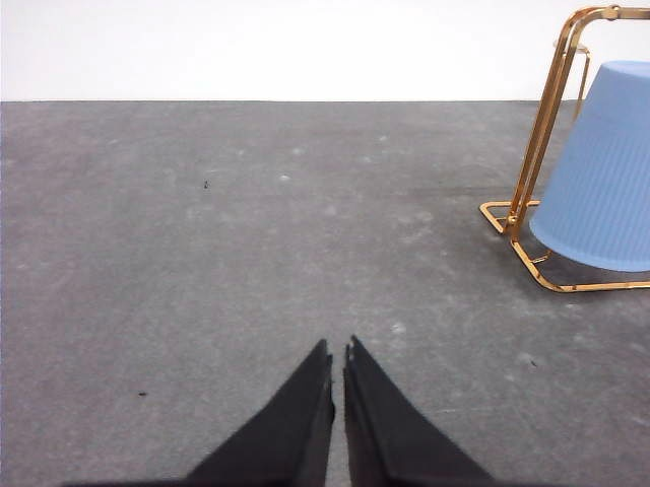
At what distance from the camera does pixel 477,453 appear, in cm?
22.2 cm
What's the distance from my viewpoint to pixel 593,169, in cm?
27.1 cm
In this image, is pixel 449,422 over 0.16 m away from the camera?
yes
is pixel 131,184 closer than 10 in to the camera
no
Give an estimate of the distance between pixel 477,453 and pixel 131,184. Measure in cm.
38.2 cm
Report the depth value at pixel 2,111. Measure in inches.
24.1 in
